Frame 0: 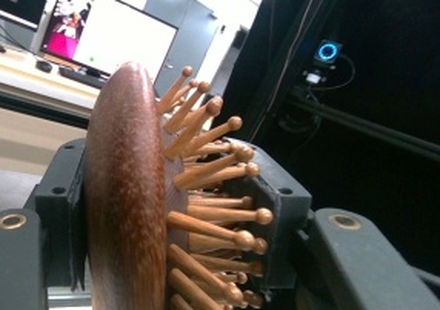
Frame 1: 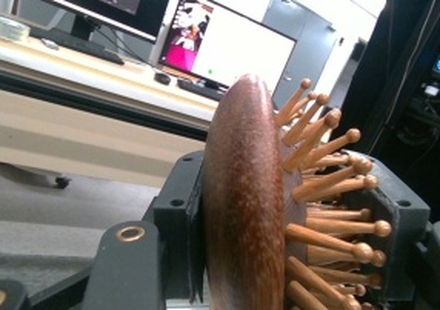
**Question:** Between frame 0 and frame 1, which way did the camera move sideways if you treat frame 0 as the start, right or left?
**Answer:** Left.

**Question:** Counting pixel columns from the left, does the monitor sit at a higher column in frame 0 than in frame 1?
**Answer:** No.

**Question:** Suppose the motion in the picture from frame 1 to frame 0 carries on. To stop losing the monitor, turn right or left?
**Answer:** Left.

